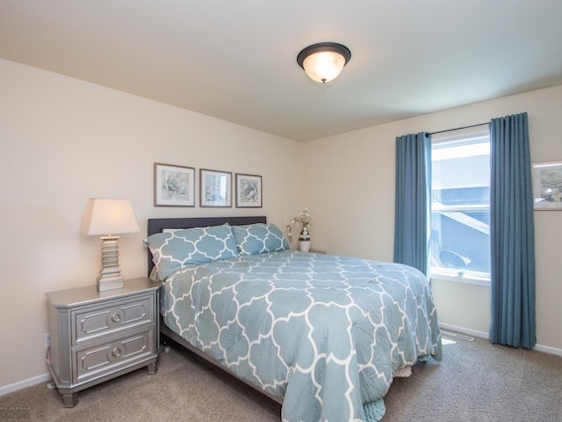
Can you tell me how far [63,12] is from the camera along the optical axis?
1669 mm

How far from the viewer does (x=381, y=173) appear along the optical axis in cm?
368

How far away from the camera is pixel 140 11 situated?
1656 mm

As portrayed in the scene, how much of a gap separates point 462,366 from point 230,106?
324 centimetres

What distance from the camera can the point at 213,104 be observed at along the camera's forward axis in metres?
3.05

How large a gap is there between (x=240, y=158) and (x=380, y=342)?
109 inches

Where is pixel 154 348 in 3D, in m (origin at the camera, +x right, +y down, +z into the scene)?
(-1.01, 1.10, 2.34)

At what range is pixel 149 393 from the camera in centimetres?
208

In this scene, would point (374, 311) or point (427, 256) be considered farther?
point (427, 256)

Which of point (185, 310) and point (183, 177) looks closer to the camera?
point (185, 310)

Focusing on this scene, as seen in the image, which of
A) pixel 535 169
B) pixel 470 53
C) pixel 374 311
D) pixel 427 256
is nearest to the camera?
pixel 374 311

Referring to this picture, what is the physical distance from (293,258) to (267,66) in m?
1.77

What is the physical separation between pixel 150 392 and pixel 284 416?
118cm

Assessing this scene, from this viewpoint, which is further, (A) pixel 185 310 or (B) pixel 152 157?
(B) pixel 152 157

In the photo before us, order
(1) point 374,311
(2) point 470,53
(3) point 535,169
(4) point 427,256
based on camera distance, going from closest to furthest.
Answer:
1. (1) point 374,311
2. (2) point 470,53
3. (3) point 535,169
4. (4) point 427,256

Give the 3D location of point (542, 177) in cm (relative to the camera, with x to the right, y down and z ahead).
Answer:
(240, -31, 258)

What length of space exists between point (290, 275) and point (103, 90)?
2310 mm

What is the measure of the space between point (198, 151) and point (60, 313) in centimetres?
199

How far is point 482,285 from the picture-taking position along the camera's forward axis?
9.61ft

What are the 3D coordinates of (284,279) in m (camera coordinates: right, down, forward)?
(0.03, 0.49, 2.04)

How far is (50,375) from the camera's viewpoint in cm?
229

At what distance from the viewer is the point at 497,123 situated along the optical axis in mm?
2751

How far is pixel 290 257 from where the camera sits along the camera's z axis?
3018 mm
